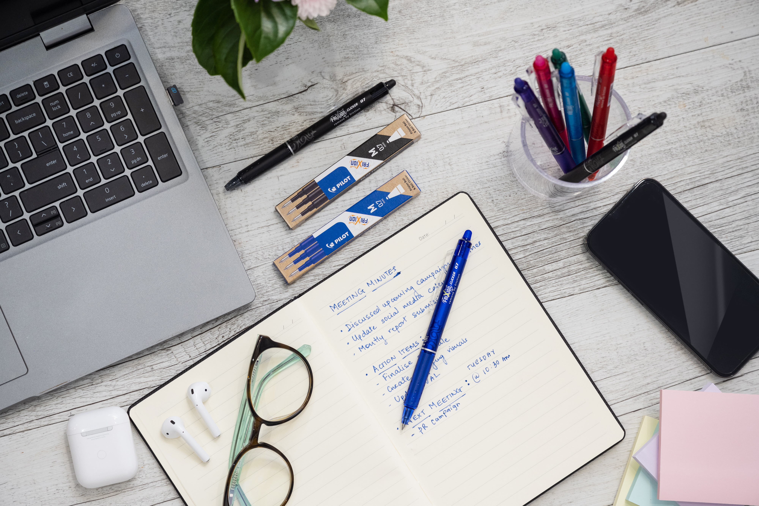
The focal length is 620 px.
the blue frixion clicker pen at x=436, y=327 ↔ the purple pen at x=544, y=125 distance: 15 cm
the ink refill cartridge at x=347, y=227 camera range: 44 cm
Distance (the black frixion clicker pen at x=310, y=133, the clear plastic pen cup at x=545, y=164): 17 cm
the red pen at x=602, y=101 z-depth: 35 cm
